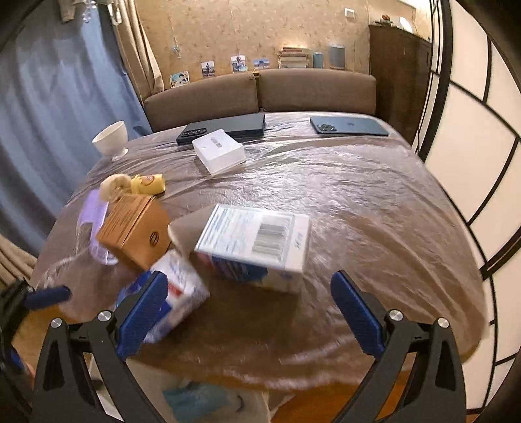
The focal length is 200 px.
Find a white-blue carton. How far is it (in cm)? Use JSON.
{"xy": [257, 244], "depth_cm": 13.6}
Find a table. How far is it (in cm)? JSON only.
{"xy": [358, 211], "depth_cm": 20.2}
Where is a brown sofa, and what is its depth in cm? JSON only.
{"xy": [260, 91], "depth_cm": 135.6}
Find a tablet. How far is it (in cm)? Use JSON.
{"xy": [348, 125], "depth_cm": 32.2}
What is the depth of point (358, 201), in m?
0.212
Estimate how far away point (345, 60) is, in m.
1.241
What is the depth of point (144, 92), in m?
1.373
